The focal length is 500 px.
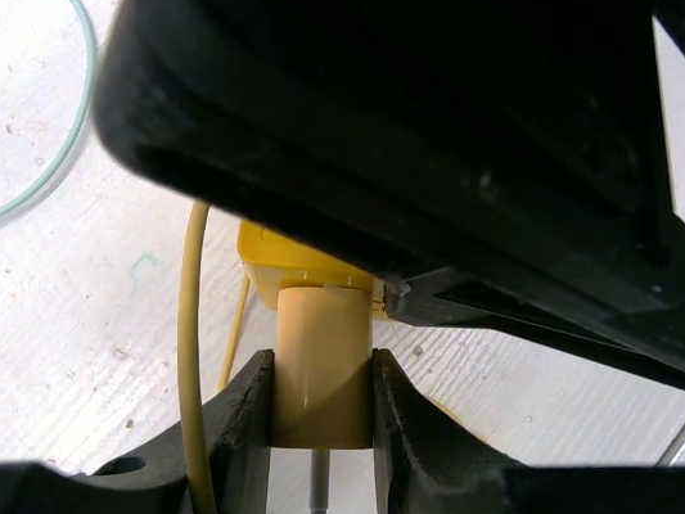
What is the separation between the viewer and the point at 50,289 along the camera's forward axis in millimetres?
207

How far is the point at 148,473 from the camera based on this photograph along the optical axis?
0.067 metres

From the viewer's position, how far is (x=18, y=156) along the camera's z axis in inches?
8.41

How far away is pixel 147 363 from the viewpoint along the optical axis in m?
0.206

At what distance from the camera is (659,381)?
0.088 meters

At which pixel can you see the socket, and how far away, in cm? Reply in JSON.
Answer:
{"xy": [289, 256], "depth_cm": 12.2}

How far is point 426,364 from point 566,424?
6.8cm

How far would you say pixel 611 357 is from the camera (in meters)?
0.093

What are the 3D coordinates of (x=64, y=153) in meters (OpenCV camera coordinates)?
(-0.116, -0.043, 0.212)

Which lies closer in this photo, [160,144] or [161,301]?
[160,144]

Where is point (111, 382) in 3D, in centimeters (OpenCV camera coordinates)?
(-9.5, 5.1, 20.4)

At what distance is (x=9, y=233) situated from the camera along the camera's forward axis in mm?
209

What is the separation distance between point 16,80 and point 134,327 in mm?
117

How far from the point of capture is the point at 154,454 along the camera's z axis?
3.05 inches

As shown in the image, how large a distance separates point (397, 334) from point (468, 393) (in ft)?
0.131

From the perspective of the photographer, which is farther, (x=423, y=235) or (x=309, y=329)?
(x=309, y=329)

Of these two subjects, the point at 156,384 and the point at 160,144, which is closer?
the point at 160,144

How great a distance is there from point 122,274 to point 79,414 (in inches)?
2.33
